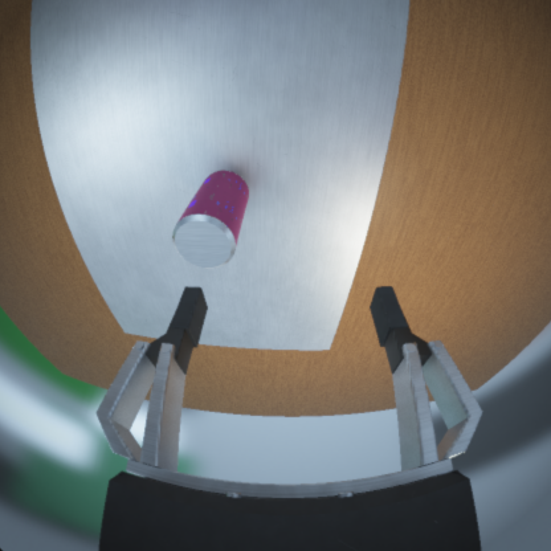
distance camera the point at (476, 150)
Report lengths in cm. No need to be exact. Tell me briefly. About 104 cm.
distance camera the can at (212, 220)
Report lengths in cm. No need to be exact. Tell me briefly. About 23 cm.
distance camera the point at (25, 252)
Report lengths in cm. No need to be exact. Tell me briefly. About 171 cm.
distance camera the point at (97, 182)
Report lengths in cm. No need to be exact. Tell me briefly. About 32 cm.
